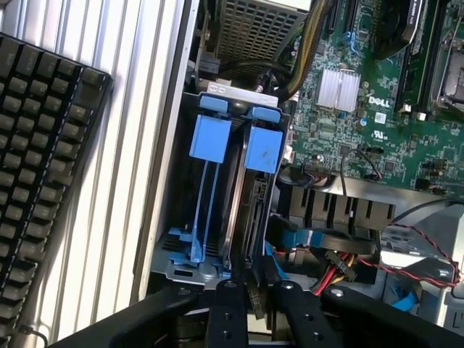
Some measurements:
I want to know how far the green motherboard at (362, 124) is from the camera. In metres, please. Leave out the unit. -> 0.321
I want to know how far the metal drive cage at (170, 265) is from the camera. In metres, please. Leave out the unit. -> 0.194
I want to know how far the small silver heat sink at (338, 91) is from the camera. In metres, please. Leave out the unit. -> 0.316
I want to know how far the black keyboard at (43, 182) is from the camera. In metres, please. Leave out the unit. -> 0.287
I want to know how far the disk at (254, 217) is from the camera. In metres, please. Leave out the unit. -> 0.186
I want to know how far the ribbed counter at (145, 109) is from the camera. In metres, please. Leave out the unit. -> 0.326
